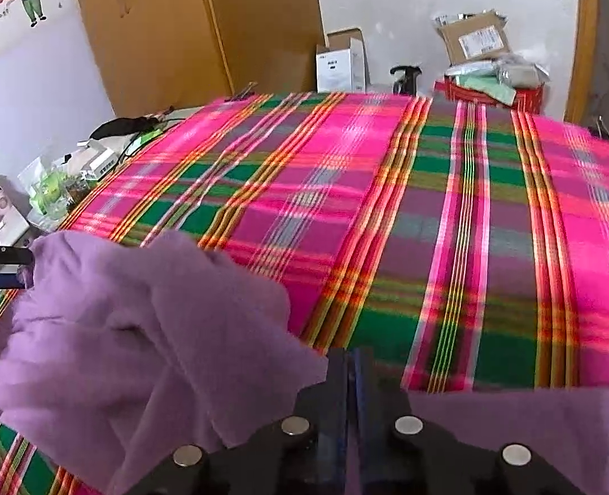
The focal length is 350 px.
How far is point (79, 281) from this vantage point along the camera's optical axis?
26.4cm

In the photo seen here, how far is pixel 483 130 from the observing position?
13.94 inches

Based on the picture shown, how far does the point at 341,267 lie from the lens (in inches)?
9.61

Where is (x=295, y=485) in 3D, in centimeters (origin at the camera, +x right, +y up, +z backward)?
(-0.4, -5.0, -6.1)

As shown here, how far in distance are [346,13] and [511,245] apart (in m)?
1.272

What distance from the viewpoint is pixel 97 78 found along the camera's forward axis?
1.244 m

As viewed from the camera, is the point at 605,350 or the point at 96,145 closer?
the point at 605,350

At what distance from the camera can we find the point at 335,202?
0.983ft

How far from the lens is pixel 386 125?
0.396 metres

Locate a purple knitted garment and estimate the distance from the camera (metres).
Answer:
(141, 338), 0.204 metres

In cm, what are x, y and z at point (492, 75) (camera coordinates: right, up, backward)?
(52.7, 51.5, -81.2)

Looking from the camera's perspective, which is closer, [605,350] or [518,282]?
[605,350]

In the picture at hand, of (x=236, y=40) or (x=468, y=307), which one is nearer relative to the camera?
(x=468, y=307)

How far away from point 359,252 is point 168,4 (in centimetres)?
103.9

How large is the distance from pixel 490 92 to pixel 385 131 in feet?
2.113

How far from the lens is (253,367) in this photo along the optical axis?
0.154 m

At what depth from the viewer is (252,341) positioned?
0.163 m

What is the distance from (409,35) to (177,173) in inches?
42.05
